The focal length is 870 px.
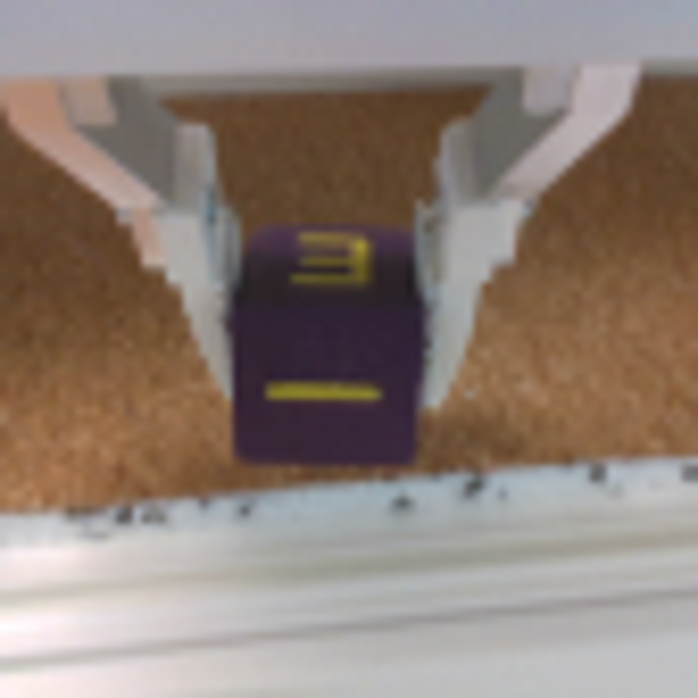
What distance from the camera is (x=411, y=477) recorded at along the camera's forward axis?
207mm

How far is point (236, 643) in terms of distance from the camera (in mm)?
186

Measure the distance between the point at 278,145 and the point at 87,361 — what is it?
0.185 metres

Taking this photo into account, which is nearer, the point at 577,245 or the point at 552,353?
the point at 552,353

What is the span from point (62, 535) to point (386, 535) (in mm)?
75

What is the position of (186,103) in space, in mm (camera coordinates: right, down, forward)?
(-86, -125, 443)

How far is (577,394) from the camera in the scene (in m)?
0.232

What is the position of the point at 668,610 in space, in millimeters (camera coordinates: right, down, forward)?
(69, 58, 196)

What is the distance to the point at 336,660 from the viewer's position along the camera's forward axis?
7.23 inches

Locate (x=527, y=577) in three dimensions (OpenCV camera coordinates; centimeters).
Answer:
(3.9, 5.2, 20.2)

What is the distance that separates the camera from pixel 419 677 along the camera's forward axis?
0.181 meters

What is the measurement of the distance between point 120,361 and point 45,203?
0.116m

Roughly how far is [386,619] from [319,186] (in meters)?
0.208

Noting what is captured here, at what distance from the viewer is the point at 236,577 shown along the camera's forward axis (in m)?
0.200

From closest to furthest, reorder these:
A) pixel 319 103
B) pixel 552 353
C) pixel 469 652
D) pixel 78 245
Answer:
pixel 469 652 < pixel 552 353 < pixel 78 245 < pixel 319 103

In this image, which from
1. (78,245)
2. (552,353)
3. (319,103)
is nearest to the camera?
(552,353)

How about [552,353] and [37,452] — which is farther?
[552,353]

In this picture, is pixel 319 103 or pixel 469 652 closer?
pixel 469 652

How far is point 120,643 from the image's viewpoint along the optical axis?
0.612 ft

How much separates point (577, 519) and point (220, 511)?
8.7 centimetres

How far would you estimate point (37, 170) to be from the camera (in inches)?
13.94

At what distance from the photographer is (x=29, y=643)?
0.187 m

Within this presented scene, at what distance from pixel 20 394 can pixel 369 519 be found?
97 mm
